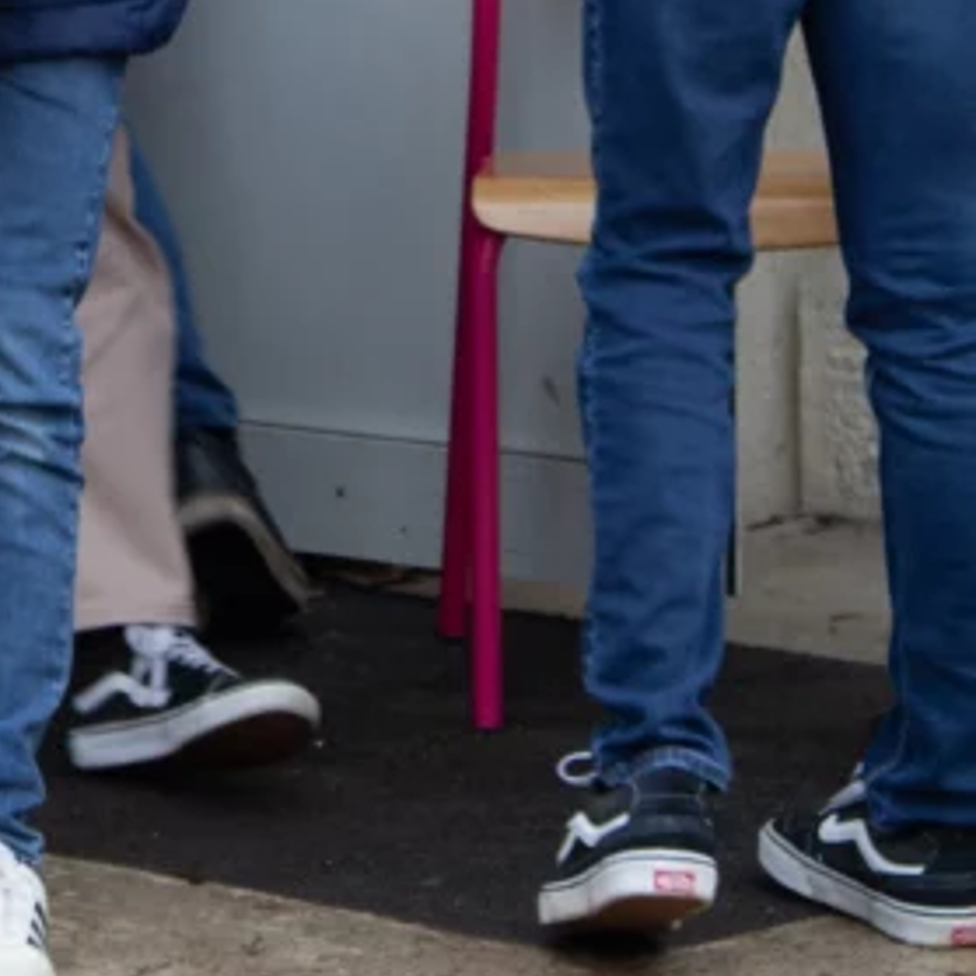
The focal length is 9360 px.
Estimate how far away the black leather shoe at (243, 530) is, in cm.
979.4
